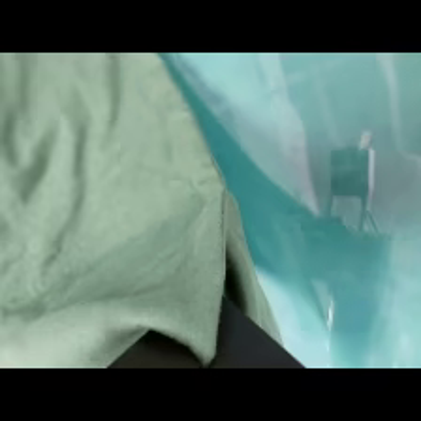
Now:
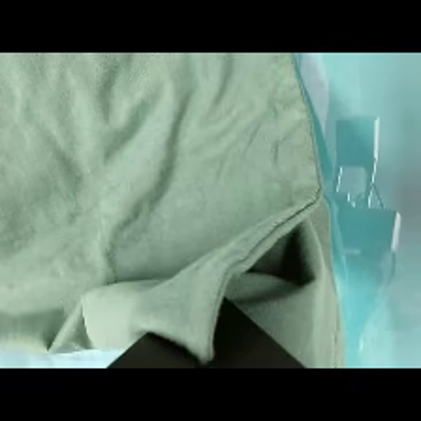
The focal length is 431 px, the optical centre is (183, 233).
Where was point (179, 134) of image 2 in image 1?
[87, 163]
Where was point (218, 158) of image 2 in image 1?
[127, 176]
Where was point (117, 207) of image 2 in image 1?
[48, 246]
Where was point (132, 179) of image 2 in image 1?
[55, 216]
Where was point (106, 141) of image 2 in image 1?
[24, 187]
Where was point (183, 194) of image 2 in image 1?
[104, 218]
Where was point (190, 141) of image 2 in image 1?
[99, 167]
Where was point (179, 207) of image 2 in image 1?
[103, 231]
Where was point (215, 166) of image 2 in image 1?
[126, 184]
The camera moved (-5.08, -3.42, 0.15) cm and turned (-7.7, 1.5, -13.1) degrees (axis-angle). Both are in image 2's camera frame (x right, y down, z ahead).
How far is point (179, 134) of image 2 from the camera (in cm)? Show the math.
In image 1: (87, 163)
Lens distortion: small
With the camera's turn undone = (87, 163) rotated by (7.7, -1.5, 13.1) degrees = (98, 79)
Shift in x = 98 - 179 = -81 px
Pixels from centre = 98 - 183 = -85 px
Depth = (focal length * move right - pixels from centre * move ahead) / shift = (431 * (-5.08) - (-85) * 0.15) / (-81) = (-2189.48 - (-12.75)) / (-81) = -2176.73 / (-81) = 26.9 cm
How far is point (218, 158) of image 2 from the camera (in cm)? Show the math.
In image 1: (127, 176)
Lens distortion: small
With the camera's turn undone = (127, 176) rotated by (7.7, -1.5, 13.1) degrees = (135, 103)
Shift in x = 135 - 218 = -83 px
Pixels from centre = 135 - 183 = -48 px
Depth = (focal length * move right - pixels from centre * move ahead) / shift = (431 * (-5.08) - (-48) * 0.15) / (-83) = (-2189.48 - (-7.2)) / (-83) = -2182.28 / (-83) = 26.3 cm
